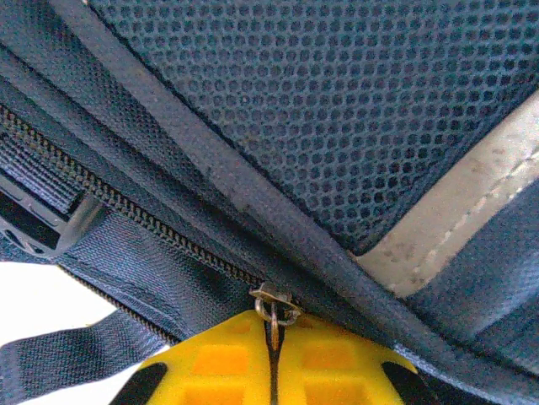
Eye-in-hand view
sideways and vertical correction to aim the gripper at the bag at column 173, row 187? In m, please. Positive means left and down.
(0.022, -0.045)

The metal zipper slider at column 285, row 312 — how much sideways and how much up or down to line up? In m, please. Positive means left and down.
(-0.002, -0.014)

